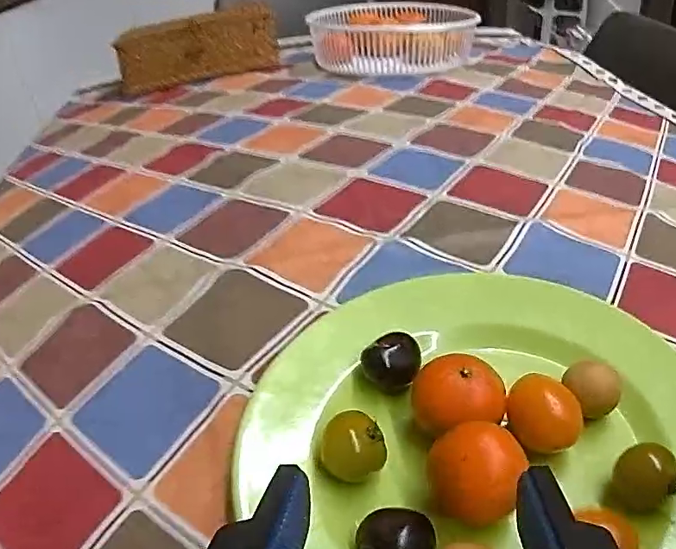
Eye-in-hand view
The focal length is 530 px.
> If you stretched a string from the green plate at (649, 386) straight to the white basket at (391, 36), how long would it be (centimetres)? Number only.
62.1
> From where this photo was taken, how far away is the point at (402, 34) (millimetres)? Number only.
693
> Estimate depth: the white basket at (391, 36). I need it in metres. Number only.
0.696
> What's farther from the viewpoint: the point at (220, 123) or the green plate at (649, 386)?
point at (220, 123)
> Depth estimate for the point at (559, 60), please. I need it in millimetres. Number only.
789
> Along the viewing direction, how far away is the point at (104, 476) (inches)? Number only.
8.8
